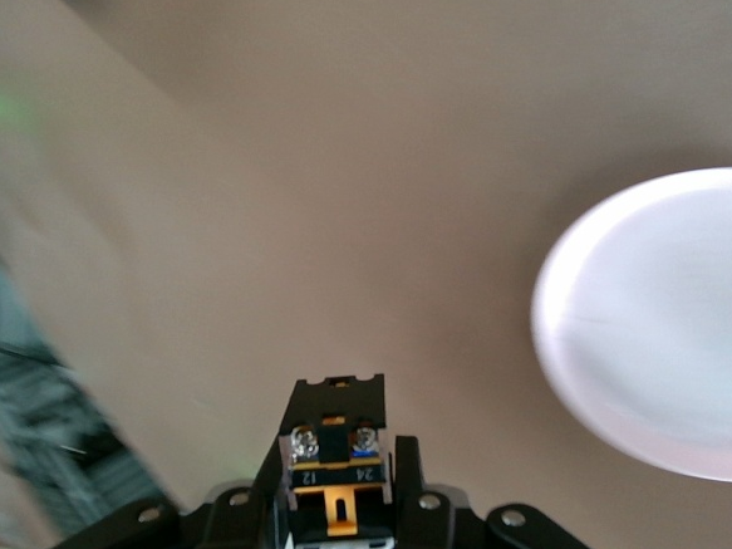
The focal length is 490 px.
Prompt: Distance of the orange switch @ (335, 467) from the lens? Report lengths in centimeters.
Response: 13.4 cm

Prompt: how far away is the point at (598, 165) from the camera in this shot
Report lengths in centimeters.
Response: 29.0 cm

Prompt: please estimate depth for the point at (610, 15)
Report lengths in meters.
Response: 0.266 m

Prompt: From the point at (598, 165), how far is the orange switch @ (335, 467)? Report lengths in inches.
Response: 9.7 in

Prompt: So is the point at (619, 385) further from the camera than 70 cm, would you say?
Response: no

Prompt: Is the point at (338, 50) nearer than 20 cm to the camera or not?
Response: no

